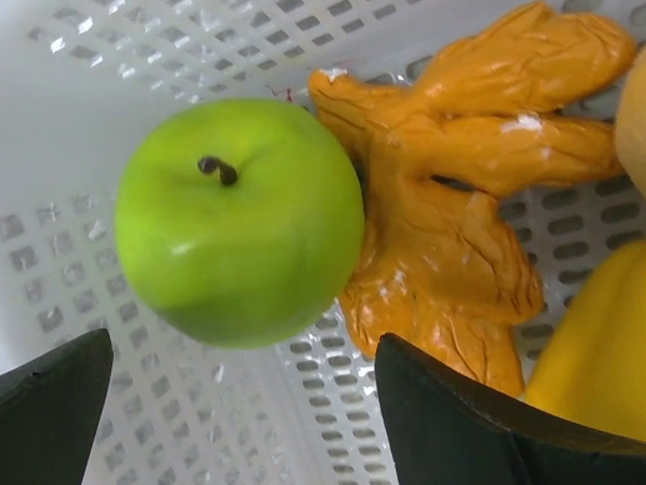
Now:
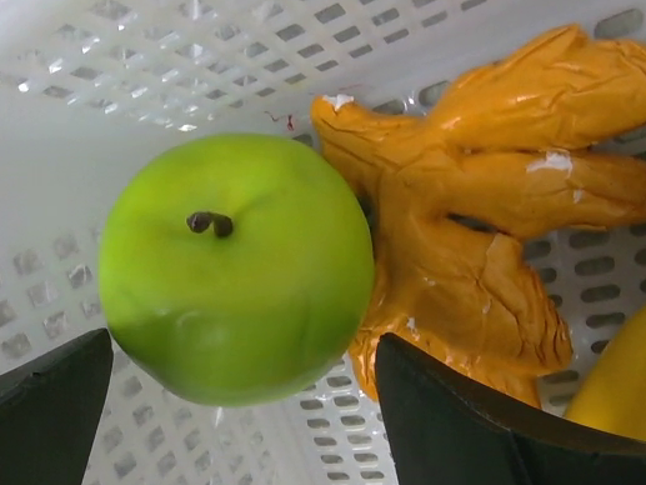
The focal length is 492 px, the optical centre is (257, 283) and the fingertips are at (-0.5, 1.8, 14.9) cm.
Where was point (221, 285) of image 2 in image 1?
[226, 225]
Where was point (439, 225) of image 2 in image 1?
[424, 185]
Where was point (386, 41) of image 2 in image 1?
[376, 17]
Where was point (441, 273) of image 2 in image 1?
[425, 227]
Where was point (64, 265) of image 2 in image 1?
[82, 220]
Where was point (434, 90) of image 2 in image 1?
[420, 65]
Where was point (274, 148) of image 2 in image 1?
[274, 108]
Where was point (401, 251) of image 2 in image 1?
[390, 208]
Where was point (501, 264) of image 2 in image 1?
[479, 218]
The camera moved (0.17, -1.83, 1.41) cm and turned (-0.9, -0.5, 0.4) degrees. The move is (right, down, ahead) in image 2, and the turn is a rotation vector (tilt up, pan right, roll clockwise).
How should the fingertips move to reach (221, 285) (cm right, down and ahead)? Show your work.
Same point in image 1: (226, 225)
Lens distortion: small
Without the rotation = (226, 225) rotated by (0.9, 0.5, -0.4) degrees = (230, 217)
Shift in y = 217 − 285 = -68 px
Pixels from centre = 217 − 283 = -66 px
Depth = (focal length × move down − pixels from centre × move ahead) / shift = (492 × (-1.83) − (-66) × 1.41) / (-68) = (-900.36 − (-93.06)) / (-68) = -807.3 / (-68) = 11.9 cm
Right of the camera = (x − centre x) × depth / focal length = (221 − 257) × 11.9 / 492 = -0.9 cm
Down from the camera = (y − centre y) × depth / focal length = (285 − 283) × 11.9 / 492 = 0.0 cm
From the fingertips = (right, down, depth) − fingertips = (-0.9, 0.0, 11.9) − (-0.5, 1.8, 14.9) = (-0.4, -1.8, -3.0) cm
Between the fingers? no
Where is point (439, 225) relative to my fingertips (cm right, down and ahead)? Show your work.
Same point in image 1: (424, 185)
Lens distortion: small
Without the rotation = (424, 185) rotated by (0.9, 0.5, -0.4) degrees = (429, 175)
Shift in y = 175 − 225 = -50 px
Pixels from centre = 175 − 283 = -108 px
Depth = (focal length × move down − pixels from centre × move ahead) / shift = (492 × (-1.83) − (-108) × 1.41) / (-50) = (-900.36 − (-152.28)) / (-50) = -748.08 / (-50) = 15.0 cm
Right of the camera = (x − centre x) × depth / focal length = (439 − 257) × 15.0 / 492 = 5.5 cm
Down from the camera = (y − centre y) × depth / focal length = (225 − 283) × 15.0 / 492 = -1.8 cm
From the fingertips = (right, down, depth) − fingertips = (5.5, -1.8, 15.0) − (-0.5, 1.8, 14.9) = (6.0, -3.6, 0.1) cm
Between the fingers? no
